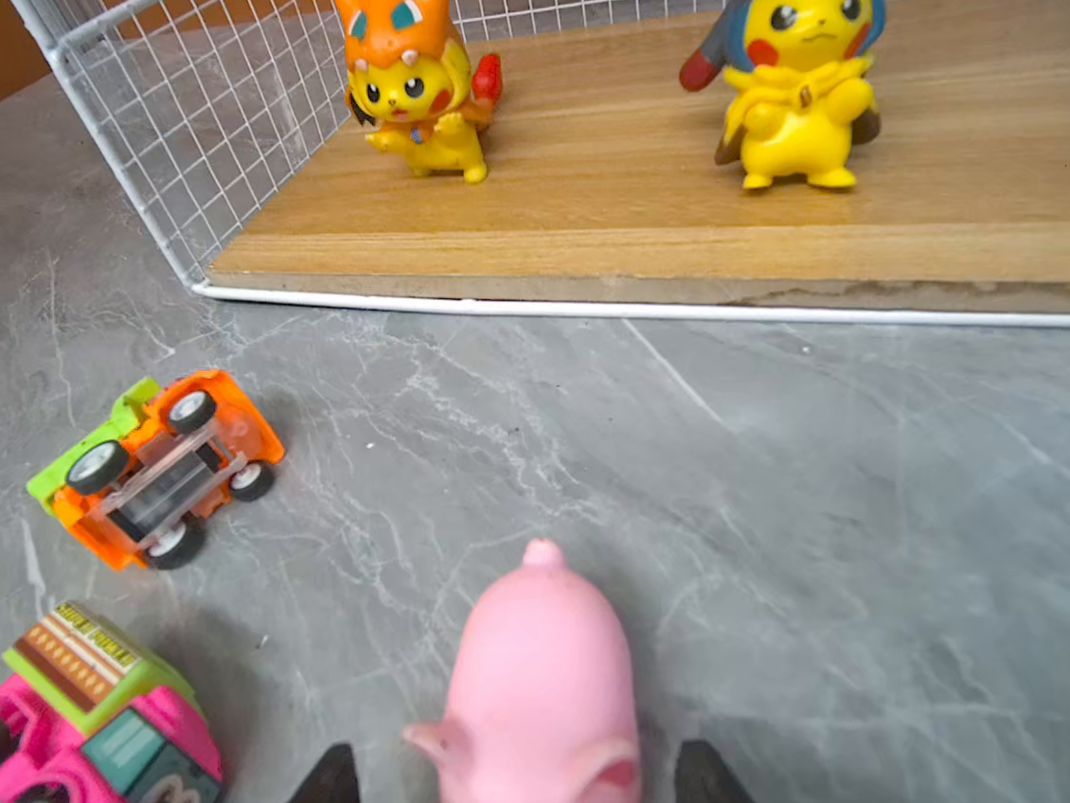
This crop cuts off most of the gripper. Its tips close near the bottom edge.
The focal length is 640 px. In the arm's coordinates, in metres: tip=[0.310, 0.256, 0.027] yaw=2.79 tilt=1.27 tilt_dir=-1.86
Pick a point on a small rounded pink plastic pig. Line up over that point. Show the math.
Small rounded pink plastic pig: pixel (535, 740)
Going straight down, the gripper lands at: (509, 772)
Gap right in the image ~ 0.006 m
Gap up in the image ~ 0.001 m
Image right, in the arm's axes = (cos(yaw), sin(yaw)) = (cos(2.79), sin(2.79)) = (-0.939, 0.344)
Image up, in the arm's axes = (-sin(yaw), cos(yaw)) = (-0.344, -0.939)
Move = gap right * image right + gap up * image up = 0.006 * (-0.939, 0.344) + 0.001 * (-0.344, -0.939) = (-0.006, 0.001) m
Goal = tip + move = (0.310, 0.256) + (-0.006, 0.001) = (0.304, 0.257) m
Length of the move = sqrt((-0.006)**2 + 0.001**2) = 0.006 m
Lined up before the move (within 0.02 m)? 0.006 < 0.02, so yes
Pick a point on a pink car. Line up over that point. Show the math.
Pink car: pixel (87, 748)
Going straight down, the gripper lands at: (509, 772)
Gap right in the image ~ -0.069 m
Gap up in the image ~ 0.007 m
Image right, in the arm's axes = (cos(yaw), sin(yaw)) = (cos(2.79), sin(2.79)) = (-0.939, 0.344)
Image up, in the arm's axes = (-sin(yaw), cos(yaw)) = (-0.344, -0.939)
Move = gap right * image right + gap up * image up = -0.069 * (-0.939, 0.344) + 0.007 * (-0.344, -0.939) = (0.062, -0.030) m
Goal = tip + move = (0.310, 0.256) + (0.062, -0.030) = (0.372, 0.226) m
Length of the move = sqrt(0.062**2 + (-0.030)**2) = 0.069 m
Lined up before the move (within 0.02 m)? 0.069 >= 0.02, so no
